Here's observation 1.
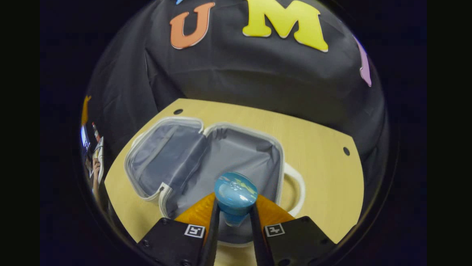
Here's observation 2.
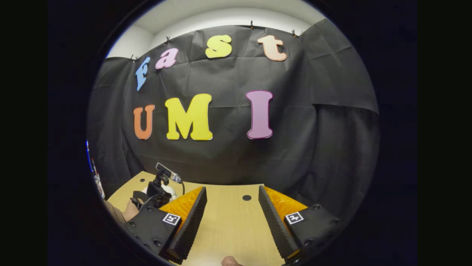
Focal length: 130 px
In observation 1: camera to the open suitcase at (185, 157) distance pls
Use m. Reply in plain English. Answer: 0.29 m, roughly.
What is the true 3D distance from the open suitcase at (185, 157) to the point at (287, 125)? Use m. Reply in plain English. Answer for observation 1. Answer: My estimate is 0.40 m.
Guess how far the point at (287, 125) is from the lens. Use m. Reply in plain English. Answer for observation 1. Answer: 0.48 m or so.
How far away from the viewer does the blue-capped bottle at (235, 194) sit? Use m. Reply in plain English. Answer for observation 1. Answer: Approximately 0.10 m.
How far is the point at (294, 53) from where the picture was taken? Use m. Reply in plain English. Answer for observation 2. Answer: Looks like 0.68 m.
